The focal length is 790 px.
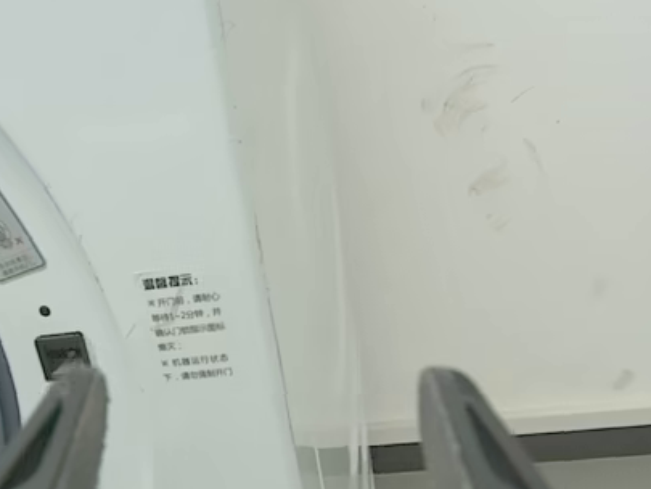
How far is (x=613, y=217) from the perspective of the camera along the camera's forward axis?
906 mm

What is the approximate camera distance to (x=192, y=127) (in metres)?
0.29

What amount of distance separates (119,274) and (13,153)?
0.07 meters

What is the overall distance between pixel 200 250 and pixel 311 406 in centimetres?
13.0

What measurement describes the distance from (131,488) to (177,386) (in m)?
0.07

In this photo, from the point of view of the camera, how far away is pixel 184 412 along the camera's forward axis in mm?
328

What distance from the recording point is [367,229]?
938mm

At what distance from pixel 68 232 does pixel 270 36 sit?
150mm

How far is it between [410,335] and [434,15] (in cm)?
36.1

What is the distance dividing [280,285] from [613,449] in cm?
78.1

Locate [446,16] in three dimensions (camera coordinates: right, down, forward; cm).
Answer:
(12.1, -23.0, 86.2)

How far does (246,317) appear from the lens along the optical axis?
31.4 centimetres

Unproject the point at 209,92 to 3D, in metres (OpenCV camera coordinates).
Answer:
(-0.041, -0.053, 0.287)

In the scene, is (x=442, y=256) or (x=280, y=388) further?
(x=442, y=256)

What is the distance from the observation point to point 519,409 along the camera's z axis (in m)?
0.99

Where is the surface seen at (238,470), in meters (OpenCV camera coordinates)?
(-0.038, 0.099, 0.337)

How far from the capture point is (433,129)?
2.946 ft

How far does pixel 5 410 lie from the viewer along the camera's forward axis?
357 millimetres

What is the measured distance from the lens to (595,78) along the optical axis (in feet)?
2.84
